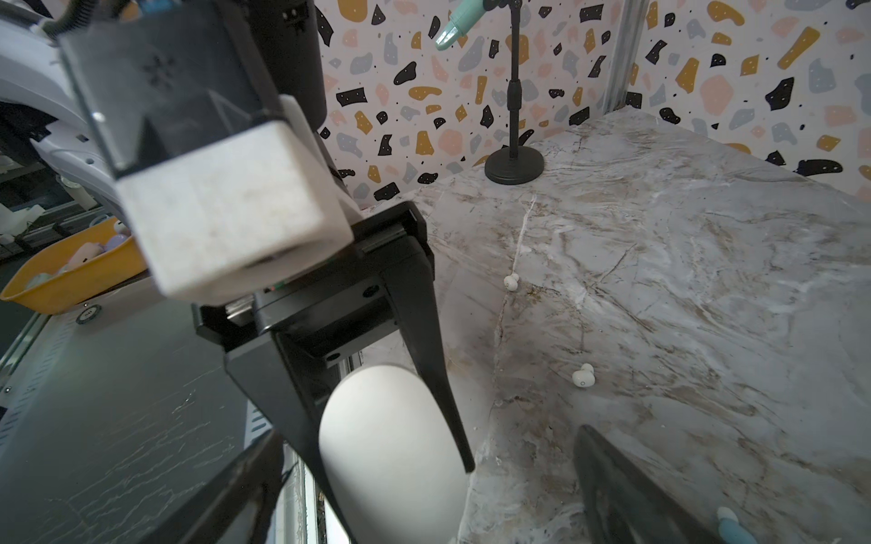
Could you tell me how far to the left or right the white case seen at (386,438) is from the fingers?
1.4 centimetres left.
